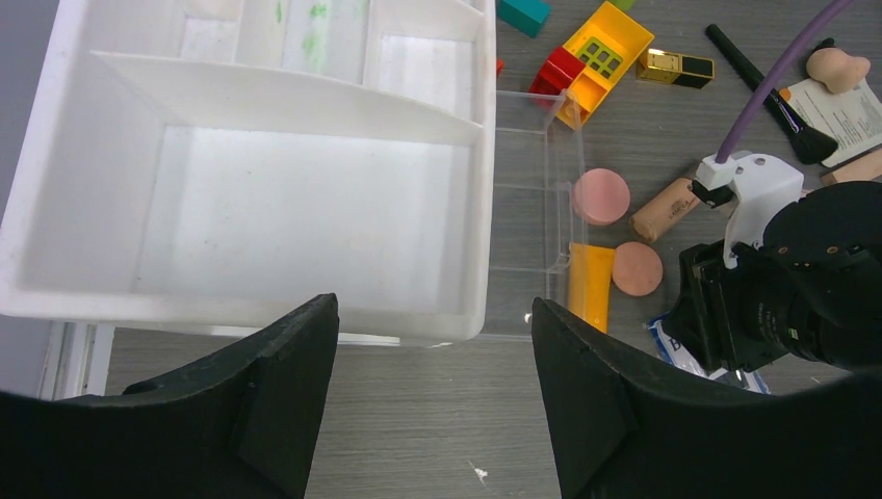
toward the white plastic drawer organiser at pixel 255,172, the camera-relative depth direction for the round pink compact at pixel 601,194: closer
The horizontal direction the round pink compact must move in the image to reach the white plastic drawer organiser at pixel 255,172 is left.
